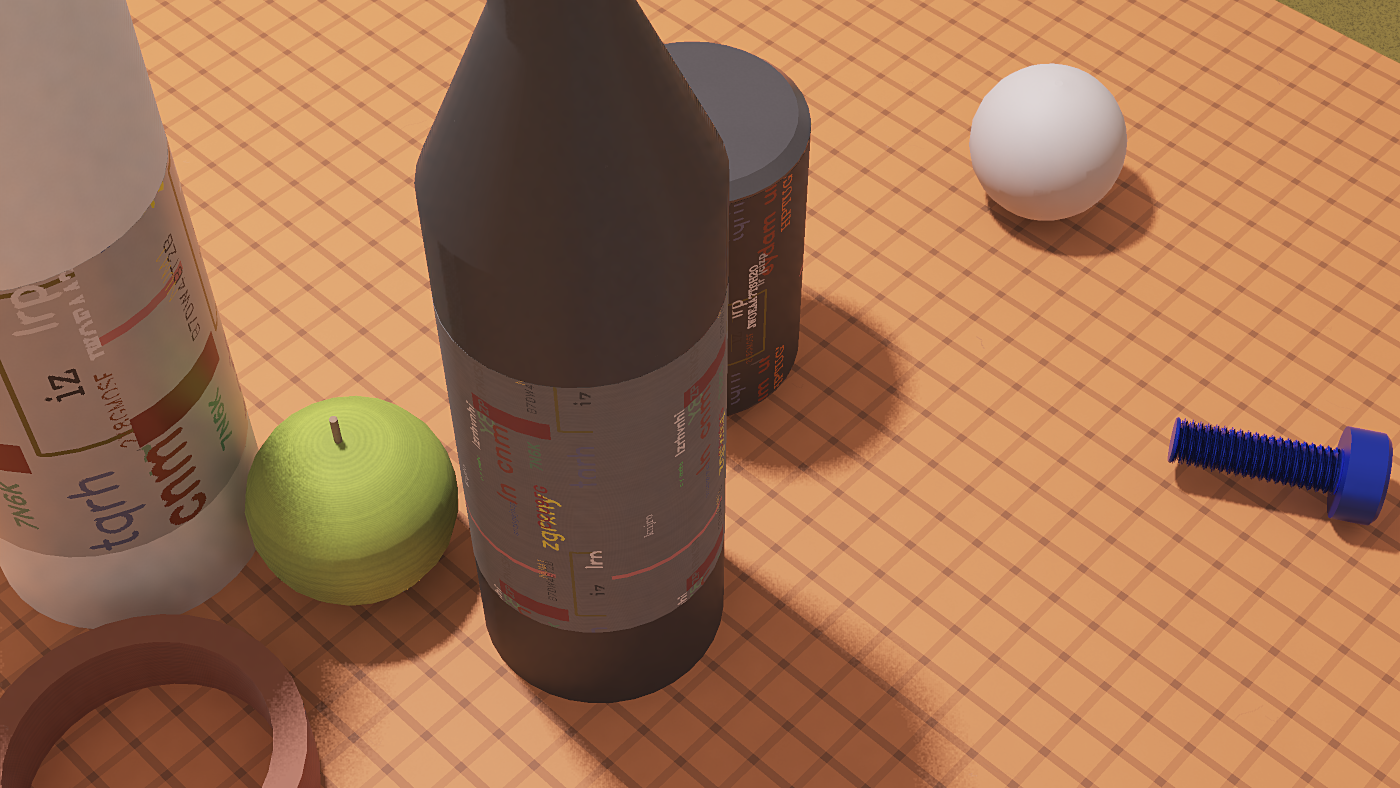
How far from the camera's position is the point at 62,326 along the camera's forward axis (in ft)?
1.61

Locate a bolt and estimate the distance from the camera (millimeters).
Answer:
(1296,463), 609 millimeters

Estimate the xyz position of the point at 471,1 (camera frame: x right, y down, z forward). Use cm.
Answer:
(-9.5, -16.3, 78.9)

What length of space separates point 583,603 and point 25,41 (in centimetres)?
21.1

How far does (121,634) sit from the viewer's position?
1.851 ft

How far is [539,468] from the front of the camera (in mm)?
488

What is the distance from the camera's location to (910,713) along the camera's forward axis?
22.60 inches

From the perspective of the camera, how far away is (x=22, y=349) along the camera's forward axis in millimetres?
492

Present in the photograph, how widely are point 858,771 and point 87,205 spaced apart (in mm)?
270

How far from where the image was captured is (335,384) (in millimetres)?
657

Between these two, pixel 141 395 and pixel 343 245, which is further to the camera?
pixel 343 245

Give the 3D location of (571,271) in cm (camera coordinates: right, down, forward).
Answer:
(-2.9, -2.8, 43.1)

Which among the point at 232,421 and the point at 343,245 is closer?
the point at 232,421

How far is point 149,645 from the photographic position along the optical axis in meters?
0.56

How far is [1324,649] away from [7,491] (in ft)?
1.30

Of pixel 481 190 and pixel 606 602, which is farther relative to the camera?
pixel 606 602

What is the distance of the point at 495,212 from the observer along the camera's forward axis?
42.9 cm

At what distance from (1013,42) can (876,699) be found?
0.32m
